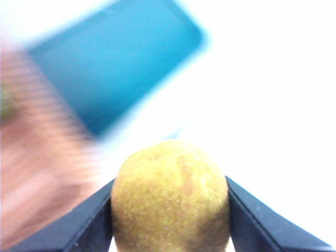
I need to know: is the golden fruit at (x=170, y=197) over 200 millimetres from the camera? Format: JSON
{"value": false}

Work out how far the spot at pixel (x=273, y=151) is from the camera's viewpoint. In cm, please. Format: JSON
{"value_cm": 38.2}

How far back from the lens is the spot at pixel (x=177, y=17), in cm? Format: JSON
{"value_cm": 38.9}

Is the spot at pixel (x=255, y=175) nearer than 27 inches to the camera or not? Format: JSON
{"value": true}

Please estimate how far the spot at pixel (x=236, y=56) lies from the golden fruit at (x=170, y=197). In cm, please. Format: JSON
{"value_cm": 36.4}

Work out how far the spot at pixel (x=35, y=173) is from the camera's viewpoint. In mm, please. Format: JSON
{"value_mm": 283}

